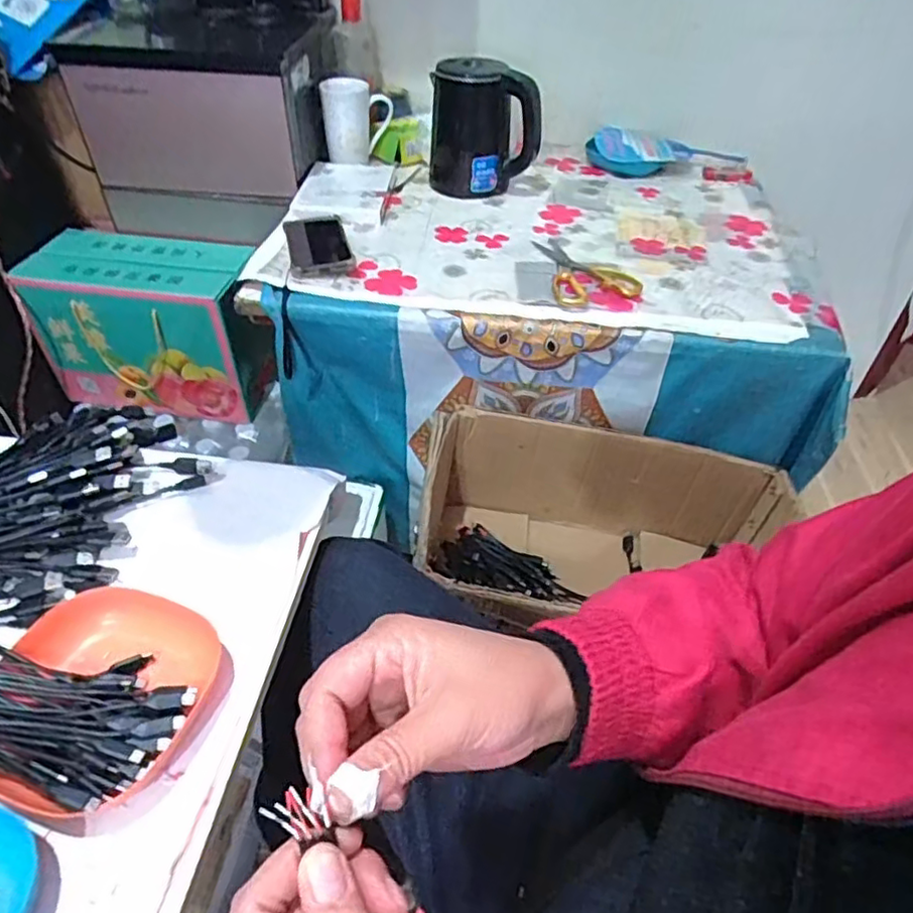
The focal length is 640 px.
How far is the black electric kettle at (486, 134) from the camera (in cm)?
98.4
